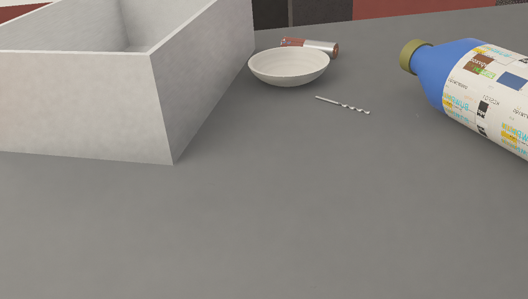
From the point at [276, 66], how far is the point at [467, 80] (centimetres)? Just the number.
20.7
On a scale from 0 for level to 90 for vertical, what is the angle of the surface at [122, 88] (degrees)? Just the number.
90
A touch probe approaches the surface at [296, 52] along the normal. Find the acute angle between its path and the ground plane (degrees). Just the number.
28
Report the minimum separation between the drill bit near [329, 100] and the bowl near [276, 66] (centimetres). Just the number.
1.9
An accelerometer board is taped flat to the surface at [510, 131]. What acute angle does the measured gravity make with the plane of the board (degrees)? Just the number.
5
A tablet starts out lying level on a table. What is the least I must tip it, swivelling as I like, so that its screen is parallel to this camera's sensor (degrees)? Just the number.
57
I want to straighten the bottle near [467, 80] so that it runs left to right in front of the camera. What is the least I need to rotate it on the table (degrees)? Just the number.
67
